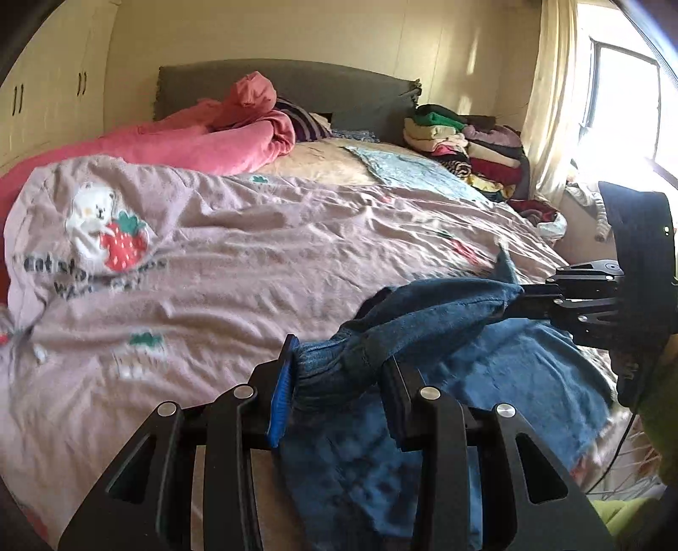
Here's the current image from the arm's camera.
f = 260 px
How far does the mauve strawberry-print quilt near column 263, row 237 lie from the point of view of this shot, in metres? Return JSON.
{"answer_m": 0.359}

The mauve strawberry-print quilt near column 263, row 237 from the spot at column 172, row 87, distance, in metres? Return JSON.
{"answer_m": 2.051}

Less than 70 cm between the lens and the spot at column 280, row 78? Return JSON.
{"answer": false}

